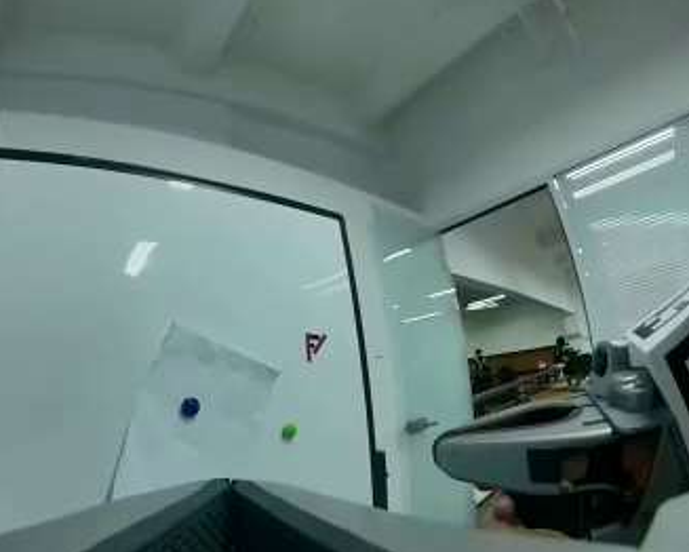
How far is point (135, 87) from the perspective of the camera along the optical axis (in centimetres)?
140.9

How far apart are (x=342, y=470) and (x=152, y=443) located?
15.81 inches

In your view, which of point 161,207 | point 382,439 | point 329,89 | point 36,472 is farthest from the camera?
point 329,89

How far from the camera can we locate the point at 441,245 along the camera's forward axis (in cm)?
294.6

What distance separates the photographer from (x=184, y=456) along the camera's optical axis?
1.236 feet

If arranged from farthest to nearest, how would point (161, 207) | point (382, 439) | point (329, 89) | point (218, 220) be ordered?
1. point (329, 89)
2. point (382, 439)
3. point (218, 220)
4. point (161, 207)

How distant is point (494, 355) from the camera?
360.6 cm

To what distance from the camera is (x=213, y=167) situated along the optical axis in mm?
1533

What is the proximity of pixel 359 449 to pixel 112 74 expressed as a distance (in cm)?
209.0

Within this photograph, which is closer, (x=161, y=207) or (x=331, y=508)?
(x=331, y=508)

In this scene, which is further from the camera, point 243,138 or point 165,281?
point 243,138

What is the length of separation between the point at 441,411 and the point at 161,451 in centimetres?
220.8

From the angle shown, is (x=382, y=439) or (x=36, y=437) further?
(x=382, y=439)

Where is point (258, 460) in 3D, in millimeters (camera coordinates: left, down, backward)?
(130, 311, -466)

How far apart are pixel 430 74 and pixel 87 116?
2624mm

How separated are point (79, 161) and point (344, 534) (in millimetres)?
595

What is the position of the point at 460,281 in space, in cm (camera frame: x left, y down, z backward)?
(-106.8, 3.4, -306.0)

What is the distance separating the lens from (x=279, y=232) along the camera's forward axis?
2.170 ft

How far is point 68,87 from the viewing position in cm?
111.0

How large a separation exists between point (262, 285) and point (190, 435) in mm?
301

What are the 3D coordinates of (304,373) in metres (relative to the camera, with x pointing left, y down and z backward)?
(0.071, 0.188, -0.596)

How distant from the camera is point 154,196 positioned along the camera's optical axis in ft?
1.565

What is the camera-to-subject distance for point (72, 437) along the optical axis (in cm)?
27.2
